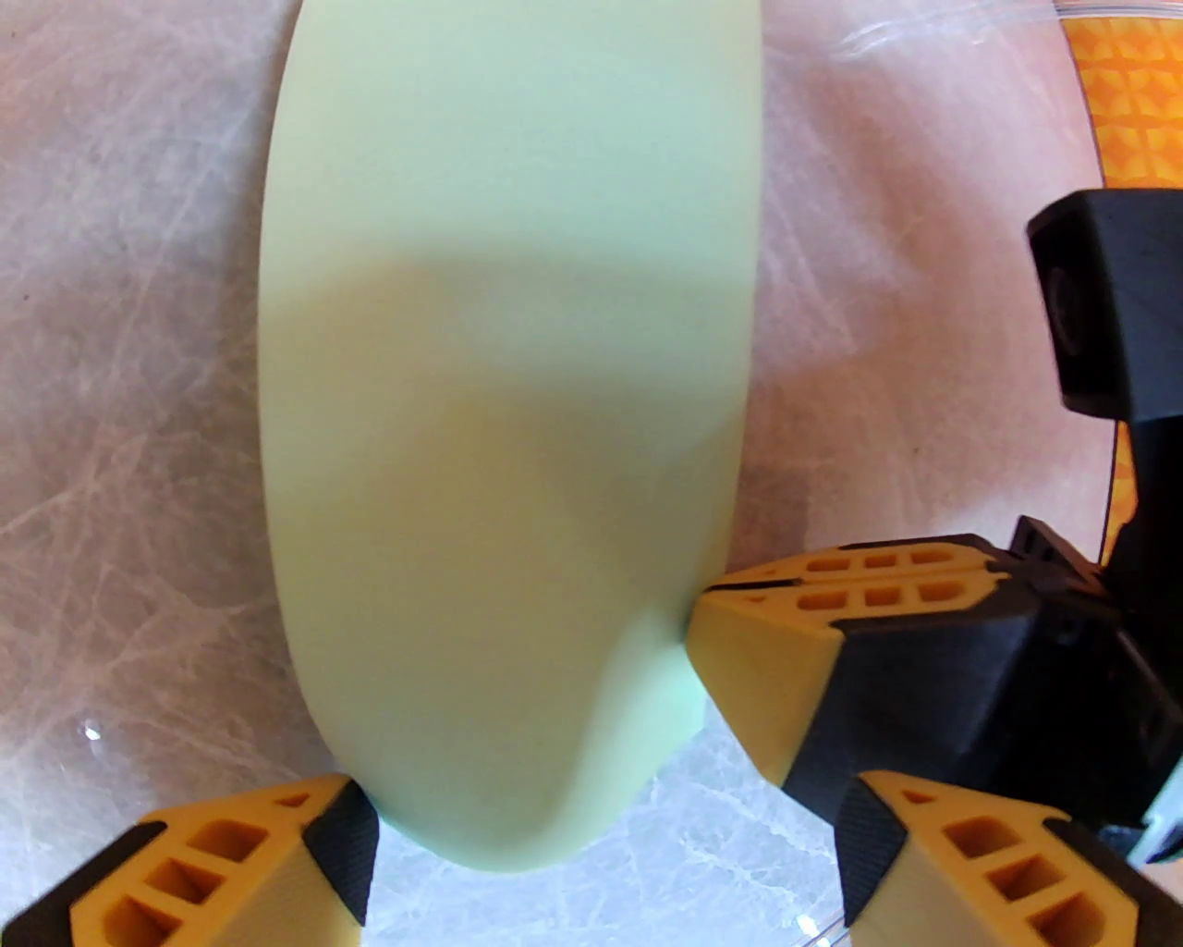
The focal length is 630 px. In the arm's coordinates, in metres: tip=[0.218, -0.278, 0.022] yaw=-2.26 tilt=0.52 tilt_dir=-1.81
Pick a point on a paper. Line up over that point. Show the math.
Paper: pixel (509, 369)
Spot straight below the gripper: (500, 716)
Gap right in the image ~ 0.005 m
Gap up in the image ~ 0.062 m
Image right, in the arm's axes = (cos(yaw), sin(yaw)) = (cos(-2.26), sin(-2.26)) = (-0.636, -0.772)
Image up, in the arm's axes = (-sin(yaw), cos(yaw)) = (0.772, -0.636)
Move = gap right * image right + gap up * image up = 0.005 * (-0.636, -0.772) + 0.062 * (0.772, -0.636) = (0.045, -0.043) m
Target = tip + move = (0.218, -0.278) + (0.045, -0.043) = (0.263, -0.321) m
Distance to move = sqrt(0.045**2 + (-0.043)**2) = 0.062 m
Lined up already (within 0.02 m)? 0.062 >= 0.02, so no
